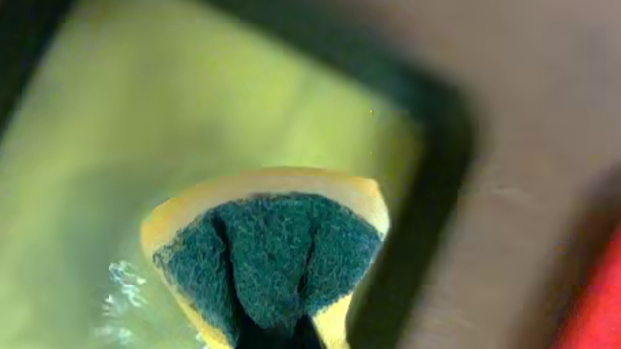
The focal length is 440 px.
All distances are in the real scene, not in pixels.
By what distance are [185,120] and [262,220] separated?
0.113m

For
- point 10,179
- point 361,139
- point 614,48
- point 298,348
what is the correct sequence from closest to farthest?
point 298,348 < point 10,179 < point 361,139 < point 614,48

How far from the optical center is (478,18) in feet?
0.776

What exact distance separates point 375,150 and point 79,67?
13.7 cm

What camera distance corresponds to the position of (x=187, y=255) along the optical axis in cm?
9.2

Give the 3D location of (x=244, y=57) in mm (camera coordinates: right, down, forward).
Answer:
(-30, -53, 200)

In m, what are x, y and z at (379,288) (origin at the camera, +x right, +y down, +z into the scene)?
(0.032, 0.054, 0.211)

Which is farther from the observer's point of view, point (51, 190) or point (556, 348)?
point (556, 348)

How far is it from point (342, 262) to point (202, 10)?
14.6cm

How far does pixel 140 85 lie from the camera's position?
18.8cm

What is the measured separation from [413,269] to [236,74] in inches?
4.95

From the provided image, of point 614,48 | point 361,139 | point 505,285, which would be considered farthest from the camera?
point 614,48

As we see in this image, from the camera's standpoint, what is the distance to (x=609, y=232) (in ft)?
0.823

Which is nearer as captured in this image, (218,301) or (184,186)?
(218,301)

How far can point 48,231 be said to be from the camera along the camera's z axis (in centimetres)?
17.7

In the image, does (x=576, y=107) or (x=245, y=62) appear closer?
(x=245, y=62)

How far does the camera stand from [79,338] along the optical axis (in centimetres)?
17.9

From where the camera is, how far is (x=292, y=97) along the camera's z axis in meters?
0.205

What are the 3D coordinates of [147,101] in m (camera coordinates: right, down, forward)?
(-0.071, -0.032, 0.189)

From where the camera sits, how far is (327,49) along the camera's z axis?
0.197 metres

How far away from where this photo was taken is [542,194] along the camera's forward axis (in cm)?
24.2
